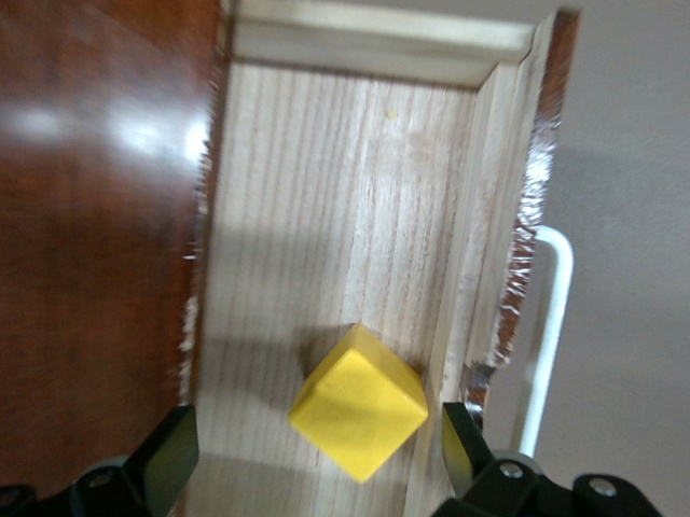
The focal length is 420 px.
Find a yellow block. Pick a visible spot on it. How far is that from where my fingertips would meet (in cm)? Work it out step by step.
Where the fingertips would meet: at (320, 412), depth ≈ 16.4 cm
Yellow block: at (358, 408), depth ≈ 19.2 cm
Forward = object depth - fingertip depth = 19.2 - 16.4 = 2.8 cm
Right of the fingertips ≈ 1.6 cm
Down from the fingertips ≈ 0.9 cm
Total distance = √(forward² + right² + down²) = √(2.8² + 1.6² + 0.9²) = 3.3 cm
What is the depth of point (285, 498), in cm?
25.2
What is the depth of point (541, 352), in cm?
20.3
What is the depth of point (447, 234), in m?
0.230
